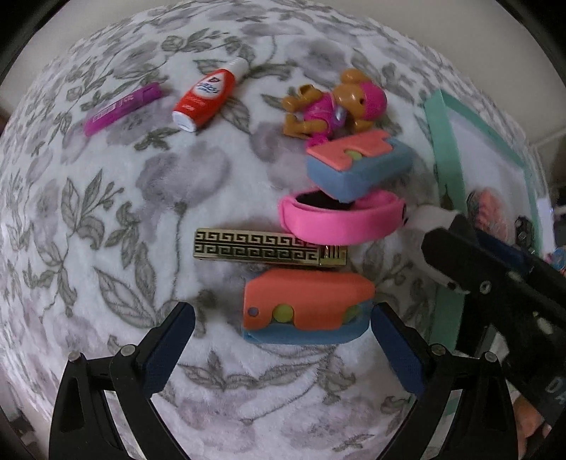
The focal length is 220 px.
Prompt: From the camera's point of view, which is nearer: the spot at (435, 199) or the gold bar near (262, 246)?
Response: gold bar near (262, 246)

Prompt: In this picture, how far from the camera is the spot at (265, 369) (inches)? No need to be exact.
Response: 5

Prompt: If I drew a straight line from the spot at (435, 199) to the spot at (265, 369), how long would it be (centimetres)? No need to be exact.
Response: 18

